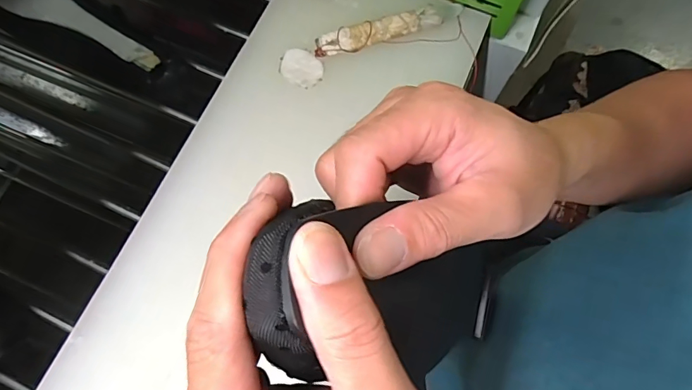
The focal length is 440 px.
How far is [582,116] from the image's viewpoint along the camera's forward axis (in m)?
0.270

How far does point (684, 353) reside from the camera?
207mm

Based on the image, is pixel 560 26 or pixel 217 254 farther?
pixel 560 26

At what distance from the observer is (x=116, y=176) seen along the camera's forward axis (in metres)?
0.706

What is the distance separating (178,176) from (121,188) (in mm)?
314

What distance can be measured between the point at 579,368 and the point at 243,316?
21.1 cm

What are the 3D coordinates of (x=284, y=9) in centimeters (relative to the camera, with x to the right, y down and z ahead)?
(-7.0, -21.2, 50.6)

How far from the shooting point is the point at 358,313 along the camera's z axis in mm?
135

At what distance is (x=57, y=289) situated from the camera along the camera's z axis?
66.4 centimetres

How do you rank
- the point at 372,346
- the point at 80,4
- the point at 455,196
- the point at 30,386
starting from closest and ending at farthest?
the point at 372,346 → the point at 455,196 → the point at 30,386 → the point at 80,4

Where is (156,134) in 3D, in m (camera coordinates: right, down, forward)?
(-0.323, -0.103, 0.755)

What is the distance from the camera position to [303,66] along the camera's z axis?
1.556ft

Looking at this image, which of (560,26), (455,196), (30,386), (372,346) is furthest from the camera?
(560,26)

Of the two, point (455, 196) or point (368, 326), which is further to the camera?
point (455, 196)

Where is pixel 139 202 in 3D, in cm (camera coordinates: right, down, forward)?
(-32.9, 1.2, 70.6)

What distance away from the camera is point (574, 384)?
0.252 m

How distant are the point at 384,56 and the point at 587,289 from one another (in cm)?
30.8

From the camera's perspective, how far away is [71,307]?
66.3 cm

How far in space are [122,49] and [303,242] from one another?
18.31 inches

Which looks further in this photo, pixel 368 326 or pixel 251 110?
pixel 251 110

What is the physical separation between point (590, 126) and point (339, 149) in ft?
0.556

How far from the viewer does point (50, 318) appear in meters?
0.455

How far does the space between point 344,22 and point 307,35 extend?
1.73 inches
